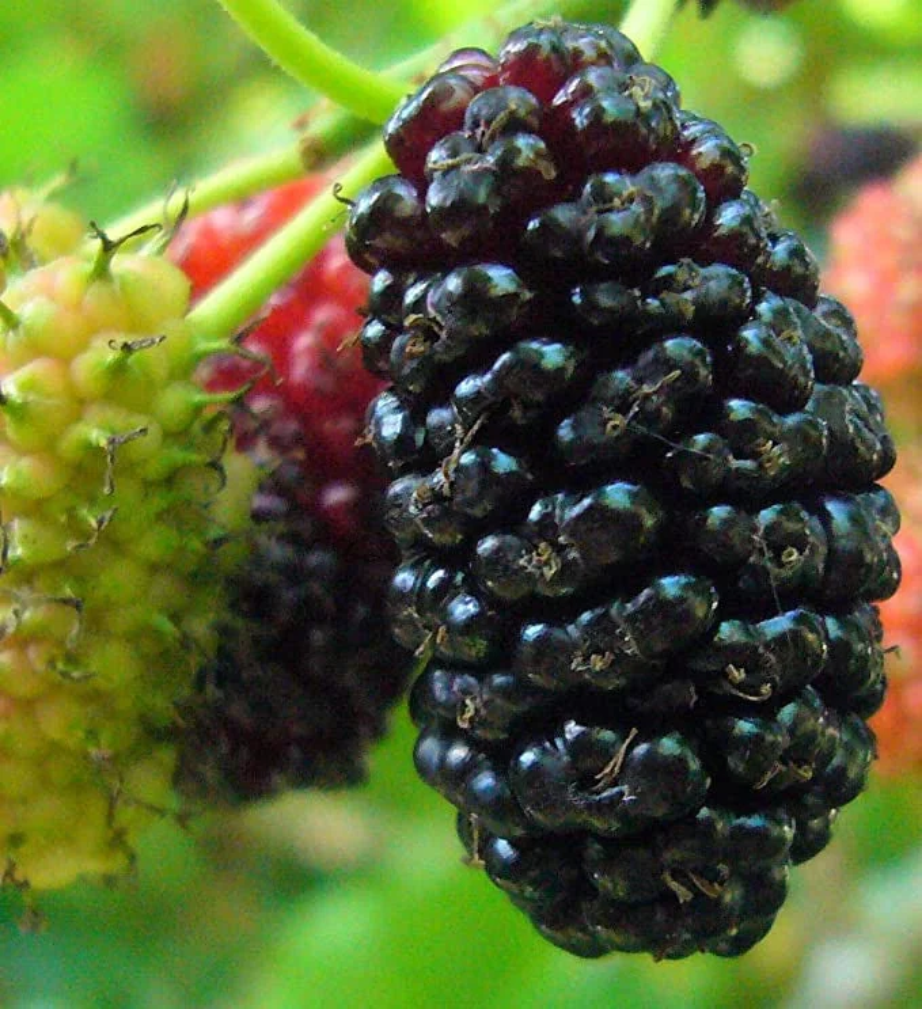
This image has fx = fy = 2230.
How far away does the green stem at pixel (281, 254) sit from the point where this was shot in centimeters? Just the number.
6.7
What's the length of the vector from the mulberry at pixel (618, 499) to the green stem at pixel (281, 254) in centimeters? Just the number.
1.5
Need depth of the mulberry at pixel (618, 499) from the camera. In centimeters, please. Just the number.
5.7
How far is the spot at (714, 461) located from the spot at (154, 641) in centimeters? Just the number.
1.8
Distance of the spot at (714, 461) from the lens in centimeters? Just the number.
5.7
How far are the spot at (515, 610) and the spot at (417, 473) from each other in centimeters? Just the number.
0.5
